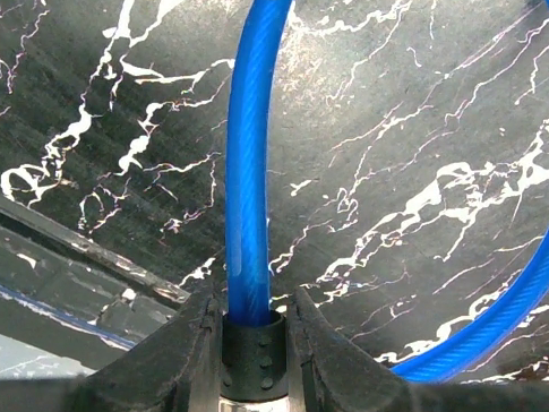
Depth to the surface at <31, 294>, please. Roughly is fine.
~37 cm
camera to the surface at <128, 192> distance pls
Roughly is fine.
~31 cm
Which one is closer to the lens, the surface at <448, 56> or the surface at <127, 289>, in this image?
the surface at <448, 56>
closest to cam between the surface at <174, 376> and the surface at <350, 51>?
the surface at <174, 376>
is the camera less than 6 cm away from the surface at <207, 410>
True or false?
false
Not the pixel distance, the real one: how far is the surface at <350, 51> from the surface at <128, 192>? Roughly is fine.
~16 cm
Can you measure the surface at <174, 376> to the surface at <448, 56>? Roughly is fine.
~24 cm
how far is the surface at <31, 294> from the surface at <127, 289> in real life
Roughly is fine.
~8 cm
